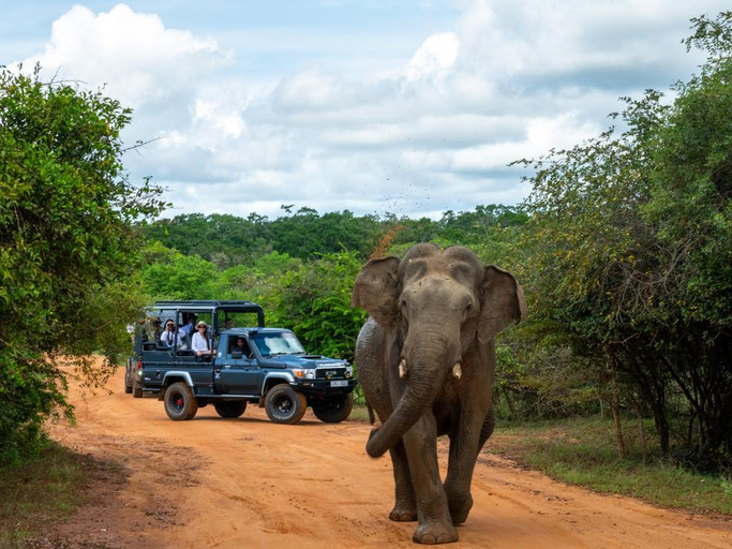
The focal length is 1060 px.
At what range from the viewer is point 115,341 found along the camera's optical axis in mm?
13565

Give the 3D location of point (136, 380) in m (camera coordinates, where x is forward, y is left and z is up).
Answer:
(29.34, 6.37, -2.93)

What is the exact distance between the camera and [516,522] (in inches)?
411

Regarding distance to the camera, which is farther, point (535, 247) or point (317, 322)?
point (317, 322)

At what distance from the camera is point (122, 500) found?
11.9 meters

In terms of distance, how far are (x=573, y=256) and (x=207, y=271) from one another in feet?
109

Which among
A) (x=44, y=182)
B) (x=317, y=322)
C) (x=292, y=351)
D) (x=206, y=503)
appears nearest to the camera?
(x=44, y=182)

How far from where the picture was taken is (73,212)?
387 inches

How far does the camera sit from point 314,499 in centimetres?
1195

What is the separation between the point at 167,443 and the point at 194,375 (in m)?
4.56

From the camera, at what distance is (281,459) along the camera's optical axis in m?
15.7

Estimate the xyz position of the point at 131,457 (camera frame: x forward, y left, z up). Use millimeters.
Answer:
(16036, 3567, -2777)

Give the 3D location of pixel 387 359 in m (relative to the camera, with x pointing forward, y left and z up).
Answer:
(9.95, -0.20, -0.80)

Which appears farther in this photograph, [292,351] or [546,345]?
[292,351]

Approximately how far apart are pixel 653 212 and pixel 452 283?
169 inches

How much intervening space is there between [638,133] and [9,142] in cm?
904

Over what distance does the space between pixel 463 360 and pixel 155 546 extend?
10.6 ft

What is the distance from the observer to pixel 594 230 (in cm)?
1340

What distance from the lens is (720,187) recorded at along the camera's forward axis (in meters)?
12.3

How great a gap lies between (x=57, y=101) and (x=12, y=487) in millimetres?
4458

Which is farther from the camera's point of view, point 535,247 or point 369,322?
point 535,247

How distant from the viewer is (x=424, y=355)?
8.62 m

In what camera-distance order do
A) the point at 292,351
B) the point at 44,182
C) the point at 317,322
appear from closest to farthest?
1. the point at 44,182
2. the point at 292,351
3. the point at 317,322
